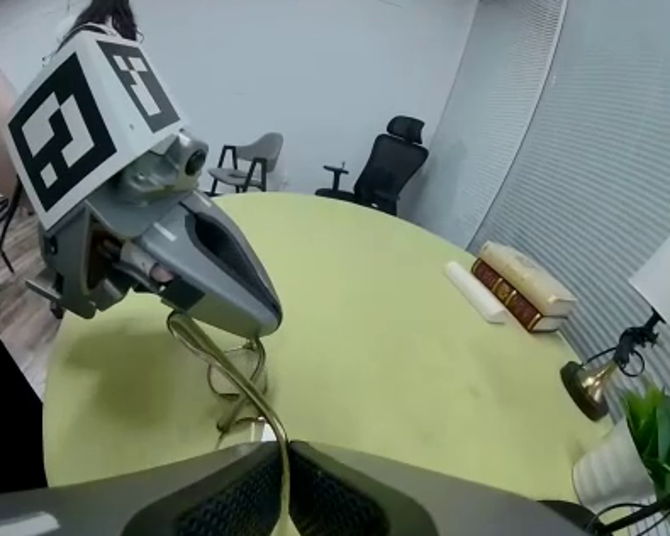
(1) Work out whether pixel (406, 163) or pixel (95, 418) is the more distant one.
Solution: pixel (406, 163)
(2) Depth reading at pixel (365, 379)? In centimeters, please. Just the number.
Solution: 25
(3) I want to know how far pixel (255, 136) is from pixel (457, 217). In centimeters, please. Just the number.
Solution: 178
(4) Looking at this photo, what's the depth of pixel (457, 217)? In centimeters, please. Just the number.
Solution: 147
(5) Depth difference? pixel (255, 136) vs. pixel (312, 390). In centimeters, please. Just the number.
Solution: 193
(6) What's the camera's distance to pixel (280, 178)? In centimeters, please. Just the number.
Solution: 233
(7) If I drew a straight line from pixel (365, 379) to pixel (95, 418), how long would it be? In centimeters, please. Just the number.
Solution: 24
